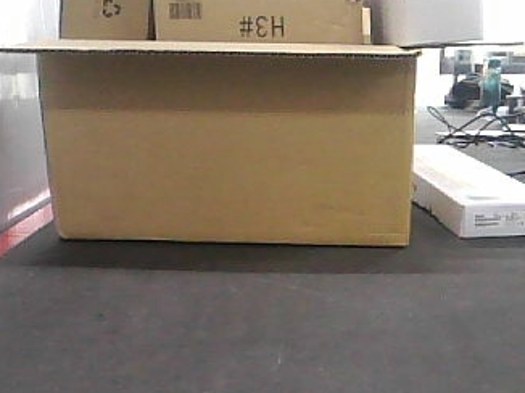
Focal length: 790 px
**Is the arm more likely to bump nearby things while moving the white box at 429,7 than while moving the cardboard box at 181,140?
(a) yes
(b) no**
b

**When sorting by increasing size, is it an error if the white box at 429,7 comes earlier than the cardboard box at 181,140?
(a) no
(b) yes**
a

